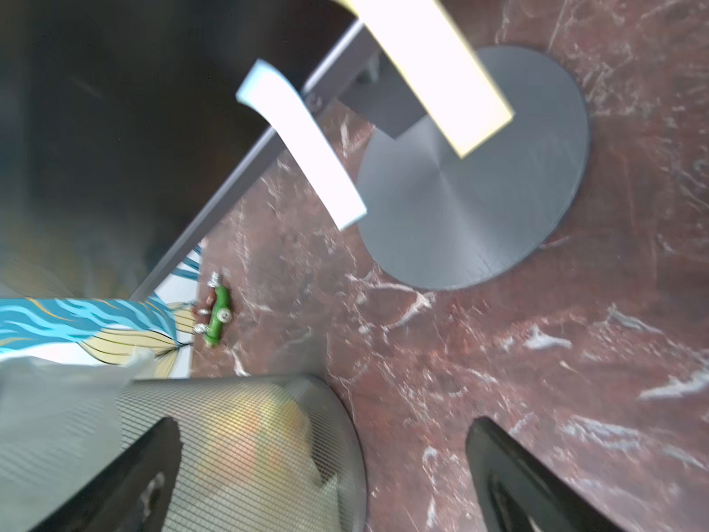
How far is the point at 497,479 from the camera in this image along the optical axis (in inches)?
3.43

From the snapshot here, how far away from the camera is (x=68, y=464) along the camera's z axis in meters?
0.135

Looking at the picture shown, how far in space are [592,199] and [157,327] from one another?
0.759m

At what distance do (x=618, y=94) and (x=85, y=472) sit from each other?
0.373 meters

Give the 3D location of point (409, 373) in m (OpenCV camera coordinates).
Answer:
(0.048, 0.091, 0.280)

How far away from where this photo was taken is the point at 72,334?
521 mm

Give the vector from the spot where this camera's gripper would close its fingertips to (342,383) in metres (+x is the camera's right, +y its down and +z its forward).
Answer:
(-0.005, 0.071, 0.235)

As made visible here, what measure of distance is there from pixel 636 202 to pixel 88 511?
10.93 inches

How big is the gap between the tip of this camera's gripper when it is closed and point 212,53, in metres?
0.132

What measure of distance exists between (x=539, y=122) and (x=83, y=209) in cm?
30.7

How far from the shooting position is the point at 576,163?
0.688 feet

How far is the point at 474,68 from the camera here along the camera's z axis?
0.104 m

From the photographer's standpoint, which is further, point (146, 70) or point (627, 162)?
point (627, 162)

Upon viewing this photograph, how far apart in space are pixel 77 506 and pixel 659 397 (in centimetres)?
25.6

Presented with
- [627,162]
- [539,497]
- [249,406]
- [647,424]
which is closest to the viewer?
[539,497]

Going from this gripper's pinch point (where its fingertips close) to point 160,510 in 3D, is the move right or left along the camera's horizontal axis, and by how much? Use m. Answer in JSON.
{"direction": "left", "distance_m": 0.045}

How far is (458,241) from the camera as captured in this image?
0.837 feet

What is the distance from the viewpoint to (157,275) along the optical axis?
0.268m

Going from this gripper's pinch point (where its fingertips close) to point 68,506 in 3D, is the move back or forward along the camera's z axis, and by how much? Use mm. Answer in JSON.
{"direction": "back", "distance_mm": 39}

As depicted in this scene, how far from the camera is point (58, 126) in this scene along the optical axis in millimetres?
114

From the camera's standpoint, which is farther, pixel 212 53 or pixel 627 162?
pixel 627 162

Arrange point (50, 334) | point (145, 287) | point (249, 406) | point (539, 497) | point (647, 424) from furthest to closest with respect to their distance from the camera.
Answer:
1. point (50, 334)
2. point (145, 287)
3. point (249, 406)
4. point (647, 424)
5. point (539, 497)

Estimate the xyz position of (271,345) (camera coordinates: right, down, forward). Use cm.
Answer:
(-12.5, 10.8, 43.0)

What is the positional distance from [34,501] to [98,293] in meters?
0.211

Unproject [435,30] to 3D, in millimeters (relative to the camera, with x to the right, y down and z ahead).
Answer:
(26, -73, 102)

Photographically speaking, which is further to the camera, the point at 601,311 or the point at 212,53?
the point at 601,311

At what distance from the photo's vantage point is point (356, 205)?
138 millimetres
